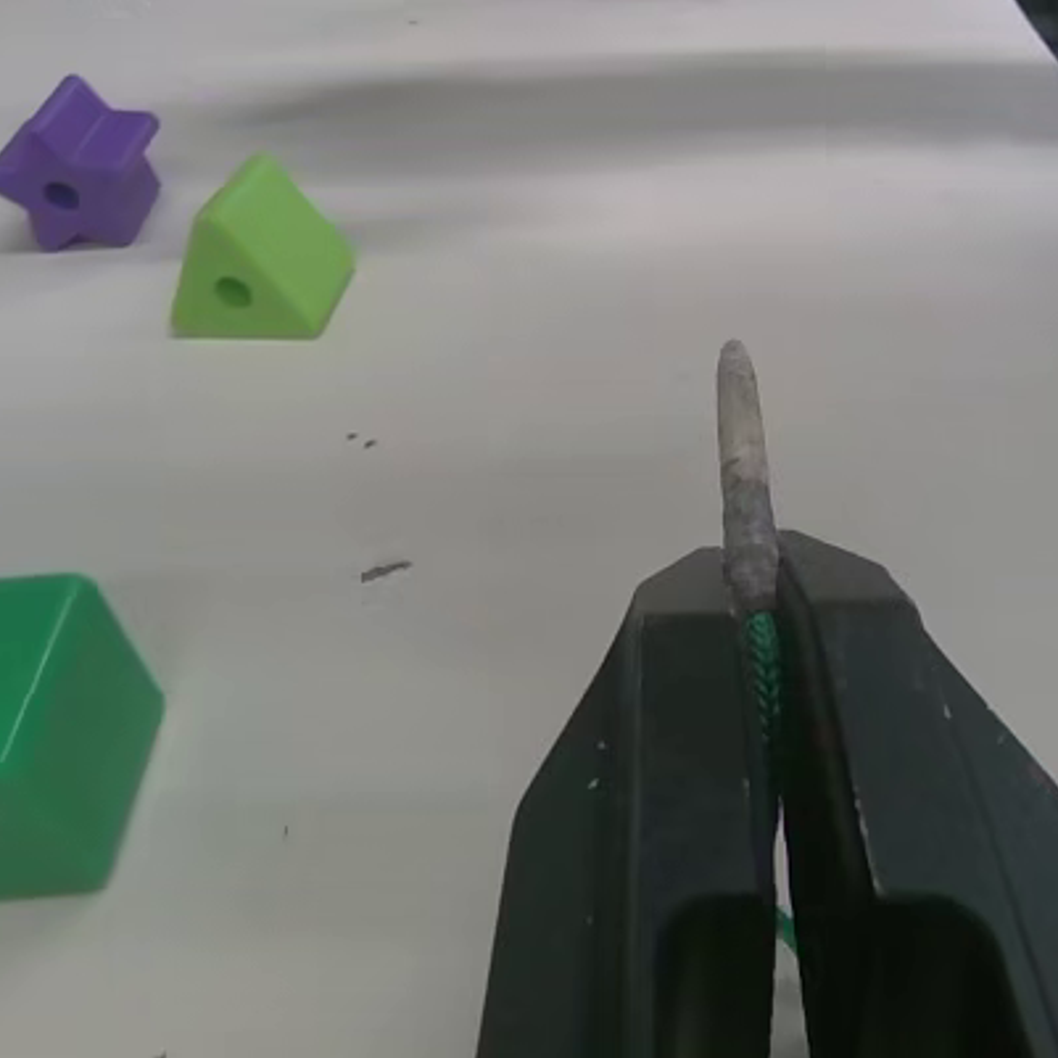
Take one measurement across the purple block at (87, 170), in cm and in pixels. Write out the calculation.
Real span ≈ 3.9 cm
Endpoints: (35, 230), (140, 112)
Span in pixels = √((140 − 35)² + (230 − 112)²) = 158 px
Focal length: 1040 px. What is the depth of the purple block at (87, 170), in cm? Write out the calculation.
Distance from the camera = focal length × real span / span in pixels = 1040 × 3.9 / 158 = 25.7 cm
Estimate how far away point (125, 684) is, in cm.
13.8
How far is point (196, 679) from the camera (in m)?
0.155
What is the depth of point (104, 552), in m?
0.176
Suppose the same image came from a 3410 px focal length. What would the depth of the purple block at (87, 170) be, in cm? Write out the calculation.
Distance from the camera = focal length × real span / span in pixels = 3410 × 3.9 / 158 = 84.2 cm
